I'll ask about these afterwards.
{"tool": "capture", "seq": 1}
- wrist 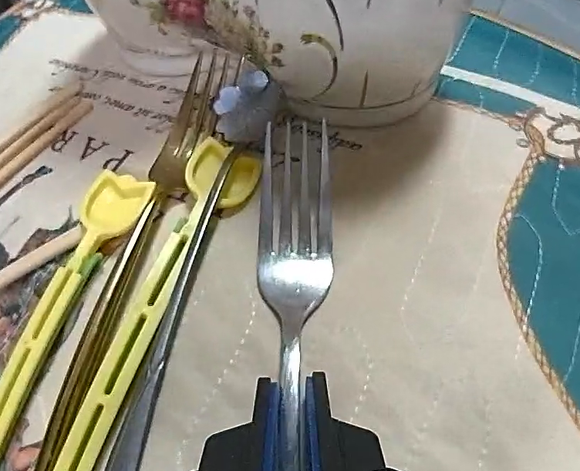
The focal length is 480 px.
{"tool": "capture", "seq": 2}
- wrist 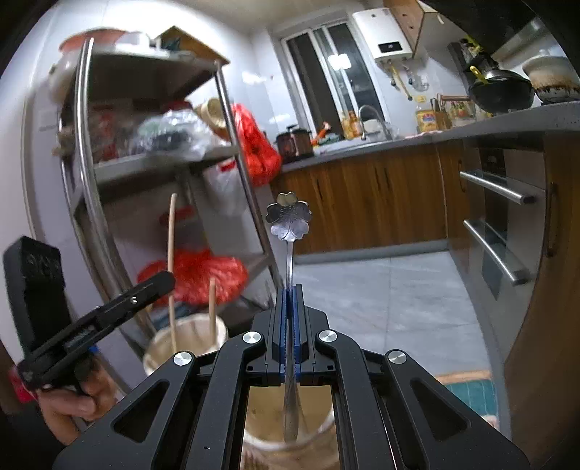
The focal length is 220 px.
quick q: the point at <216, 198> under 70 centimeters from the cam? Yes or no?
No.

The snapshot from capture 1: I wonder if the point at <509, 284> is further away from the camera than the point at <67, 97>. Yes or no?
No.

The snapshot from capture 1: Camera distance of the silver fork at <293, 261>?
14.6 centimeters.

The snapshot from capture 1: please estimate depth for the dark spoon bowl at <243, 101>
16.6 centimeters.

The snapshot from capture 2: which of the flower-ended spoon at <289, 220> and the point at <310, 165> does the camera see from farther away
The point at <310, 165>.

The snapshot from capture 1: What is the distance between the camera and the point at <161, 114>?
18.9 centimeters.

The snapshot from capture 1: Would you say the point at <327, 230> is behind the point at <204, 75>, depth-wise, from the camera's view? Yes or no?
No.

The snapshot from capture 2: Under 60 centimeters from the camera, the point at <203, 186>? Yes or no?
No.

